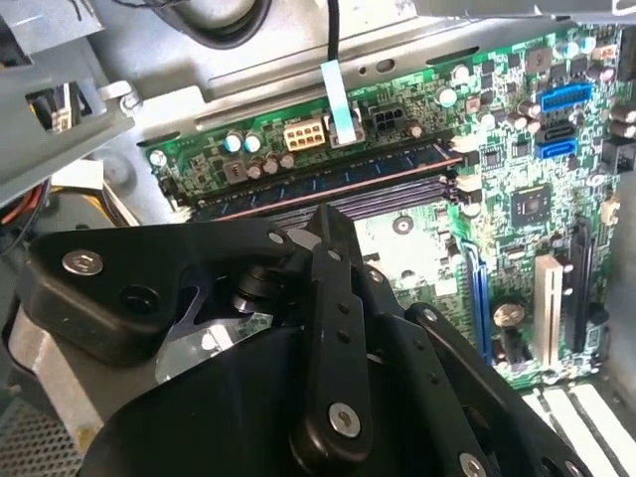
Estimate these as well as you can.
Operator: camera to the spot at <200, 131> distance pls
Use cm.
Robot: 20.6 cm
Operator: camera to the spot at <213, 87> distance pls
Use cm.
Robot: 20.3 cm
Operator: camera to the spot at <112, 299> distance pls
Use cm.
Robot: 6.6 cm
Operator: camera to the spot at <361, 191> distance pls
Use cm.
Robot: 21.1 cm
Operator: camera to the spot at <393, 216> distance pls
Use cm.
Robot: 22.4 cm
Operator: camera to the spot at <350, 312> distance pls
Use cm.
Robot: 9.1 cm
Operator: what is distance of the spot at <154, 246> to the camera
Use cm.
Robot: 8.5 cm
Operator: What distance separates the spot at <361, 191> from the spot at <200, 131> in cm?
Robot: 9.1 cm
